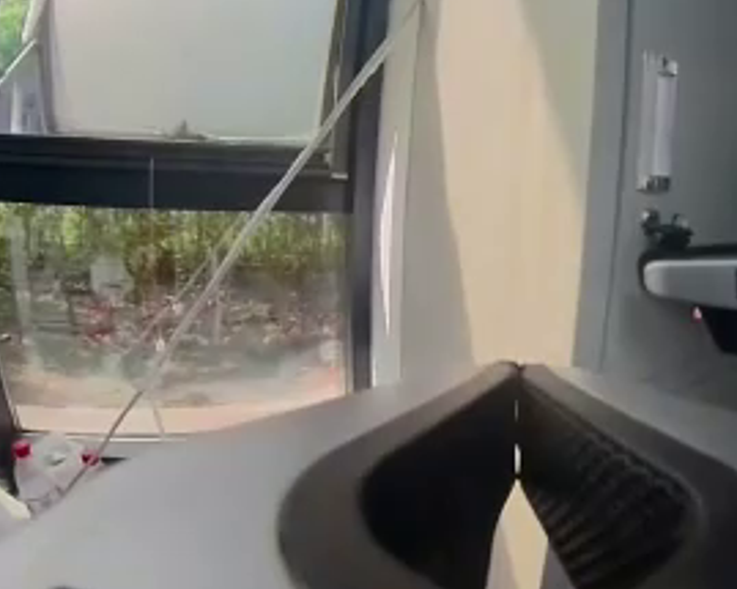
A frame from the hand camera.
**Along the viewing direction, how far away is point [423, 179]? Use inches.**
Point [423, 179] sits about 22.1 in away.

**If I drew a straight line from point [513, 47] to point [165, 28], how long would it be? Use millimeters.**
roughly 822 mm

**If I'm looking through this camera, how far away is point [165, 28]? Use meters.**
It's roughly 0.785 m from the lens.

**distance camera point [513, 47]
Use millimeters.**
It's about 306 mm away.

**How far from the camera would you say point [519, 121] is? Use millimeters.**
Approximately 312 mm.

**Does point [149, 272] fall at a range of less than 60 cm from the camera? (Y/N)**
N

